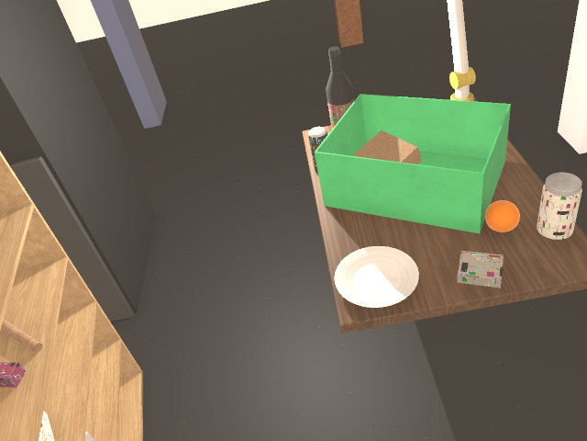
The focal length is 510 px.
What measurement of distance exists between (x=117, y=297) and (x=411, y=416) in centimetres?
123.5

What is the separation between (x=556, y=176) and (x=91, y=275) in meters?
1.672

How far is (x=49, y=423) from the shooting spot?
4.428ft

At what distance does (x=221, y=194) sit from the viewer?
109.02 inches

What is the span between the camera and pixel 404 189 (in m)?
1.202

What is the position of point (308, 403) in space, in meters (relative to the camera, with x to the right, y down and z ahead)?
(0.051, 0.620, 1.731)

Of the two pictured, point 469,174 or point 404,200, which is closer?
point 469,174

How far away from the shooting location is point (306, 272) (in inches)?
86.75

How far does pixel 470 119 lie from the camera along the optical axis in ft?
4.383

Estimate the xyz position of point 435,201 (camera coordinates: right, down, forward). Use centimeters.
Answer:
(32.8, -4.3, 118.2)

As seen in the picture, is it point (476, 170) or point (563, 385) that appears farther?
point (563, 385)

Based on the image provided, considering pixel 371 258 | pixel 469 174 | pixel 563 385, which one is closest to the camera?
pixel 469 174

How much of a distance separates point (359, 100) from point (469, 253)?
563 mm

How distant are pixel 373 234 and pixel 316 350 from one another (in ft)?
2.593

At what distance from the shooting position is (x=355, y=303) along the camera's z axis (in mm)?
1066

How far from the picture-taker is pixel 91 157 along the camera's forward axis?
80.47 inches

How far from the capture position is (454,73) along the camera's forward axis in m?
1.545

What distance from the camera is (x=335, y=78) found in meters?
1.425

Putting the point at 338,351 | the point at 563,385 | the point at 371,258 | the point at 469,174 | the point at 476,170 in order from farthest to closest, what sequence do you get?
the point at 338,351 → the point at 563,385 → the point at 476,170 → the point at 371,258 → the point at 469,174

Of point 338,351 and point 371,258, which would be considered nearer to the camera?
point 371,258

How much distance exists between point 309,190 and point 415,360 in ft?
3.714

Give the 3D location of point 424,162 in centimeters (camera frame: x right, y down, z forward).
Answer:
(36.5, -16.3, 142.7)

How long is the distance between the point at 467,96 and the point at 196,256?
1.410 metres
